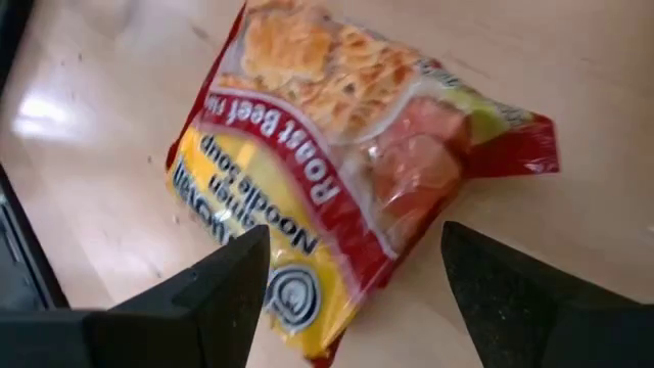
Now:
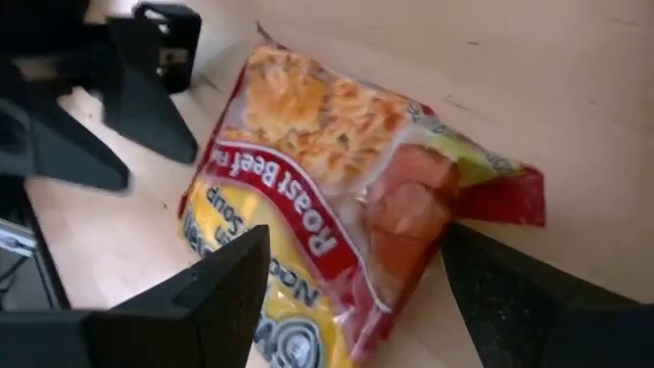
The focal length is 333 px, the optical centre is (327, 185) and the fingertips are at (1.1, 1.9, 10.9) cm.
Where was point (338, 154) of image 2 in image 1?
[344, 105]
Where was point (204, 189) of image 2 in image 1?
[198, 138]
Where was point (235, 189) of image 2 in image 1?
[231, 138]
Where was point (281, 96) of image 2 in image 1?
[283, 43]
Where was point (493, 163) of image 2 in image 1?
[505, 114]
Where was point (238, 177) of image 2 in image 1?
[235, 125]
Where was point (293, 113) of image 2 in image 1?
[296, 61]
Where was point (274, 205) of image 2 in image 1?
[274, 154]
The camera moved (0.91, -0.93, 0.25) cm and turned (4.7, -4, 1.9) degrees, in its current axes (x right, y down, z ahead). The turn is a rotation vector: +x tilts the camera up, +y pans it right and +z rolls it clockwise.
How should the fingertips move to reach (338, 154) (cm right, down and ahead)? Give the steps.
In image 1: (344, 105)
Lens distortion: small
Without the rotation = (344, 105) rotated by (-4.7, 4, -1.9) degrees = (365, 132)
Parallax in x = 365 - 338 = 27 px
Pixels from centre = 365 - 327 = 38 px
Depth = (focal length × move right - pixels from centre × move ahead) / parallax = (333 × 0.91 - 38 × 0.25) / 27 = (303.03 - 9.5) / 27 = 293.53 / 27 = 10.9 cm
Right of the camera = (x - centre x) × depth / focal length = (338 - 327) × 10.9 / 333 = 0.4 cm
Down from the camera = (y - centre y) × depth / focal length = (154 - 185) × 10.9 / 333 = -1.0 cm
Offset = (right, down, depth) - fingertips = (0.4, -1.0, 10.9) - (1.1, 1.9, 10.9) = (-0.7, -2.9, 0.0) cm
Between the fingers? no
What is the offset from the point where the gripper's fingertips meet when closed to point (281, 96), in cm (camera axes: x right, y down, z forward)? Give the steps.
In image 1: (283, 43)
Lens distortion: small
Without the rotation = (283, 43) rotated by (-4.7, 4, -1.9) degrees = (303, 76)
Parallax in x = 303 - 281 = 22 px
Pixels from centre = 303 - 327 = -24 px
Depth = (focal length × move right - pixels from centre × move ahead) / parallax = (333 × 0.91 - (-24) × 0.25) / 22 = (303.03 - (-6)) / 22 = 309.03 / 22 = 14.0 cm
Right of the camera = (x - centre x) × depth / focal length = (281 - 327) × 14.0 / 333 = -1.9 cm
Down from the camera = (y - centre y) × depth / focal length = (96 - 185) × 14.0 / 333 = -3.7 cm
Offset = (right, down, depth) - fingertips = (-1.9, -3.7, 14.0) - (1.1, 1.9, 10.9) = (-3.0, -5.6, 3.1) cm
Between the fingers? no
